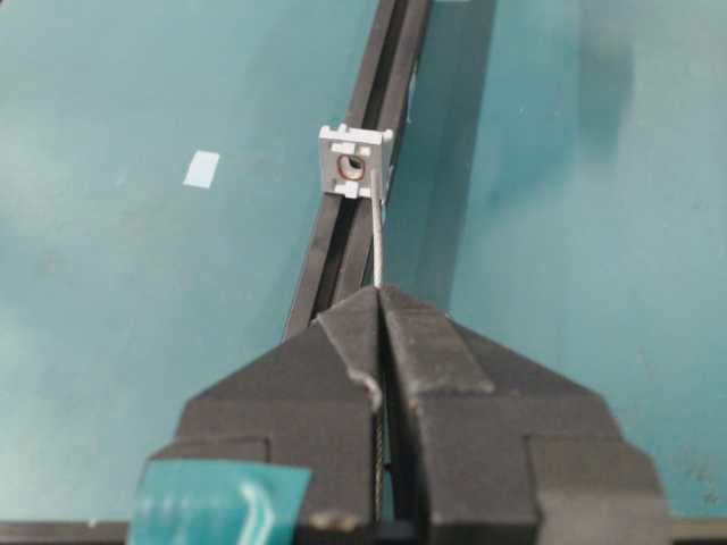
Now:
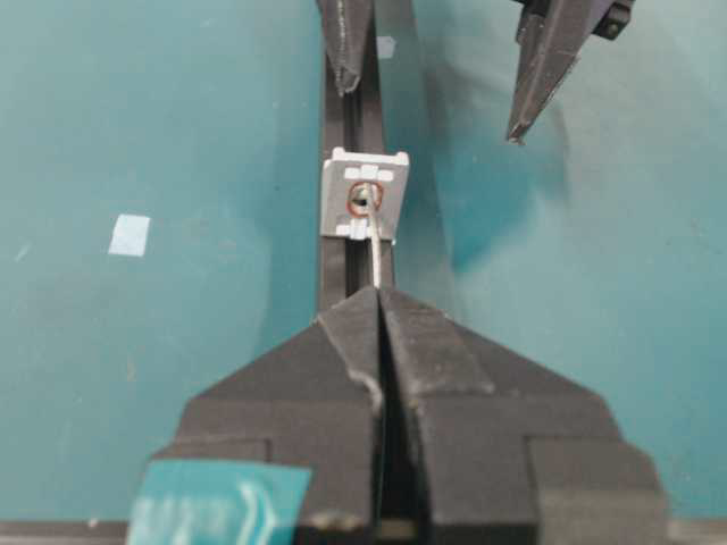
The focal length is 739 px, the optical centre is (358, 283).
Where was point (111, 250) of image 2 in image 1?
[186, 182]
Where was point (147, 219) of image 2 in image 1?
[217, 156]
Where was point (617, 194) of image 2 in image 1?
[660, 154]
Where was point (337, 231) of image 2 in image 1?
[336, 189]
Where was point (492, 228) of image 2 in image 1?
[518, 182]
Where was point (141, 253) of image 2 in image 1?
[210, 186]
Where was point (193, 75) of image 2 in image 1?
[283, 19]
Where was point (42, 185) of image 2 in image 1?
[143, 121]
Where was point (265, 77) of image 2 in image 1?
[346, 21]
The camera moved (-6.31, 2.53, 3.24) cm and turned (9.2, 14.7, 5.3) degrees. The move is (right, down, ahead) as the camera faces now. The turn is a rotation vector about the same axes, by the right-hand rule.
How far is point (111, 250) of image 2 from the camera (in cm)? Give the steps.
Match in image 1: (186, 182)
Lens distortion: small
Corrected for the turn = (186, 182) rotated by (-9.2, -14.7, -5.3) degrees = (-34, 325)
Parallax in x = -34 - 111 = -145 px
Pixels from centre = -34 - 358 = -392 px
Depth = (focal length * move right - pixels from centre * move ahead) / parallax = (739 * (-6.31) - (-392) * 3.24) / (-145) = (-4663.09 - (-1270.08)) / (-145) = -3393.01 / (-145) = 23.4 cm
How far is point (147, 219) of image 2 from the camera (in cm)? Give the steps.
Match in image 1: (217, 156)
Lens distortion: small
Corrected for the turn = (217, 156) rotated by (-9.2, -14.7, -5.3) degrees = (2, 294)
Parallax in x = 2 - 147 = -145 px
Pixels from centre = 2 - 358 = -356 px
Depth = (focal length * move right - pixels from centre * move ahead) / parallax = (739 * (-6.31) - (-356) * 3.24) / (-145) = (-4663.09 - (-1153.44)) / (-145) = -3509.65 / (-145) = 24.2 cm
